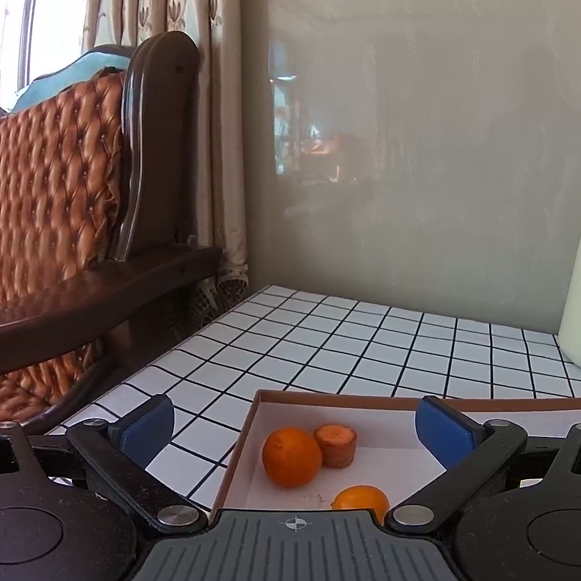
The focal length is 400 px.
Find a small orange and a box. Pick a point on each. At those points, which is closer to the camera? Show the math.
Small orange: pixel (291, 456), depth ~ 24.3 cm
Box: pixel (393, 461), depth ~ 27.3 cm
Depths: 24.3 < 27.3
Closer: small orange
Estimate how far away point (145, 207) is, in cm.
51.6
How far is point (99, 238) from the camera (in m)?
0.502
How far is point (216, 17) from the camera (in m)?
0.501
